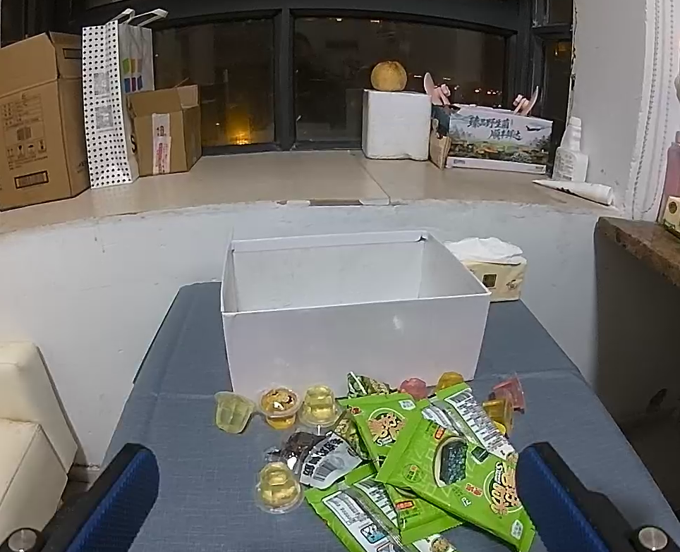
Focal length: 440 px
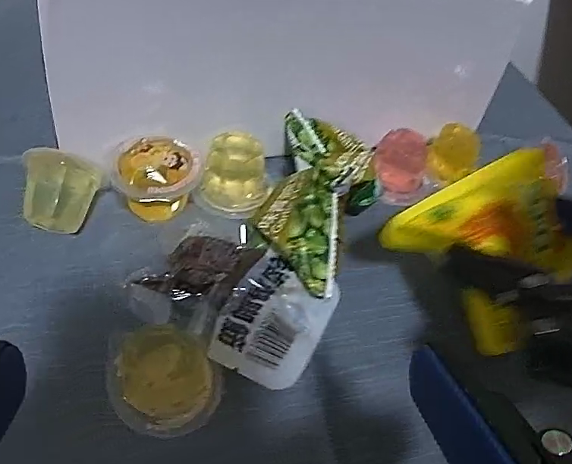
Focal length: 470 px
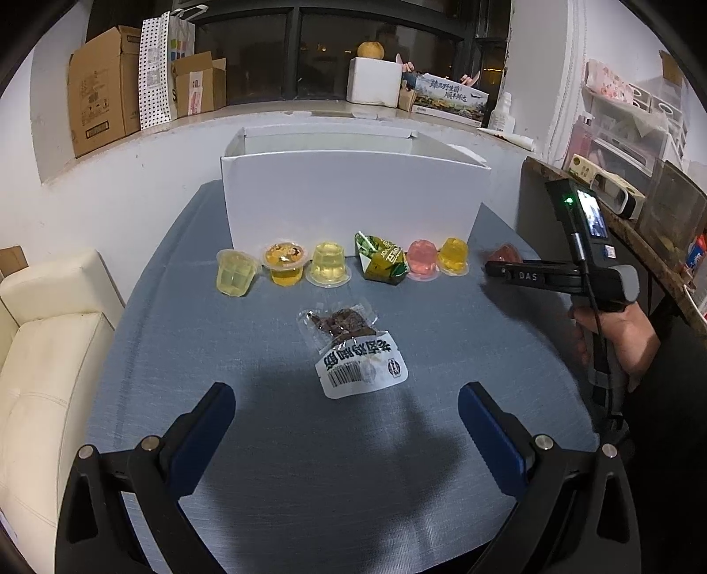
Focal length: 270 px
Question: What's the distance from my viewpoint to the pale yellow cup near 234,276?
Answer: 230 millimeters

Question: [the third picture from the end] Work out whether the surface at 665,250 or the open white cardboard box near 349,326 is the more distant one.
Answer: the surface at 665,250

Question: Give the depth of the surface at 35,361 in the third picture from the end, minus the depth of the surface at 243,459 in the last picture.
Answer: 610 millimeters

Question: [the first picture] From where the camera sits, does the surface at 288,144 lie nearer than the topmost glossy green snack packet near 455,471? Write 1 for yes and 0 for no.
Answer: 0

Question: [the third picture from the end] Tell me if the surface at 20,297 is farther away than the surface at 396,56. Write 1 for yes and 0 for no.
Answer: 0

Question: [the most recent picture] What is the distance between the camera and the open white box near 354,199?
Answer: 249 millimeters

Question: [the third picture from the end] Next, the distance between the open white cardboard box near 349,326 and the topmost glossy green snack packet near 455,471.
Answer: 178 millimeters

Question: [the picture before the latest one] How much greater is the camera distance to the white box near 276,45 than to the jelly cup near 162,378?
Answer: 55 millimeters

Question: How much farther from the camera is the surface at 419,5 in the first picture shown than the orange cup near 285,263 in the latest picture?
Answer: 819 millimeters

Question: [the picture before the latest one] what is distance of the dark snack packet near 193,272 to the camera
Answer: 201 millimeters

